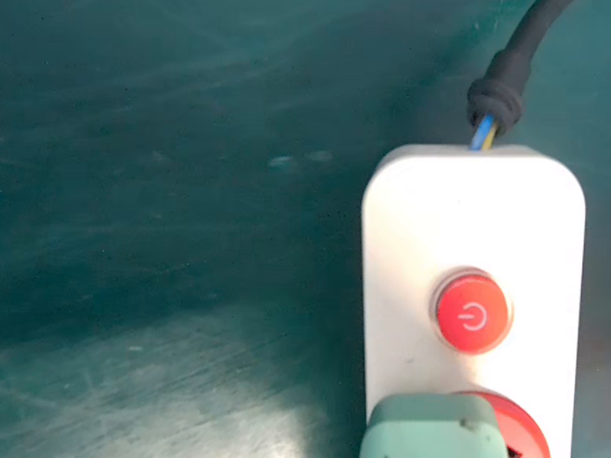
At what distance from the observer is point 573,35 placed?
144 mm

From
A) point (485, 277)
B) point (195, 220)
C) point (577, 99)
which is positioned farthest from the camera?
point (577, 99)

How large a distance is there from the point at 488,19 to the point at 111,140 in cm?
9.4

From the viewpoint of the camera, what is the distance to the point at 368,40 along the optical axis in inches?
4.88

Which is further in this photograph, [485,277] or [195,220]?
[195,220]

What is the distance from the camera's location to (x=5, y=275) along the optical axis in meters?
0.111

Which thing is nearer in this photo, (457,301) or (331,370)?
(457,301)

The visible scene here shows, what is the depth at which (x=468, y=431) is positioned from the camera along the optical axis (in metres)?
0.086

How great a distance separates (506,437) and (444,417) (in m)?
0.018

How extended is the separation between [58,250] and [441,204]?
0.237 ft

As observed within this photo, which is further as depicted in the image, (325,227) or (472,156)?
(325,227)

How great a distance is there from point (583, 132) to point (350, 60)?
0.082 metres

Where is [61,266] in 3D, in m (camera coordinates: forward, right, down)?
(0.113, -0.044, 0.006)

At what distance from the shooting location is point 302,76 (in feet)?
0.396

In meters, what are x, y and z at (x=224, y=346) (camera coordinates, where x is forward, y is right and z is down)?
(0.127, -0.016, 0.025)

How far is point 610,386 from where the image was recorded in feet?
0.589

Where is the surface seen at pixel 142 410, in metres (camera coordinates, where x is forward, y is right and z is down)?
(0.123, -0.032, 0.036)

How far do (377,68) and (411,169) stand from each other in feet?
0.116

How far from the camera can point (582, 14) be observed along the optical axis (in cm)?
14.3

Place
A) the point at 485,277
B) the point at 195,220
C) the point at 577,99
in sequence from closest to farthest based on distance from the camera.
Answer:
the point at 485,277 → the point at 195,220 → the point at 577,99

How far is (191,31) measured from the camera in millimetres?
112

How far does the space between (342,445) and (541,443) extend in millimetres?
57

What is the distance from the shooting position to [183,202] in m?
0.118
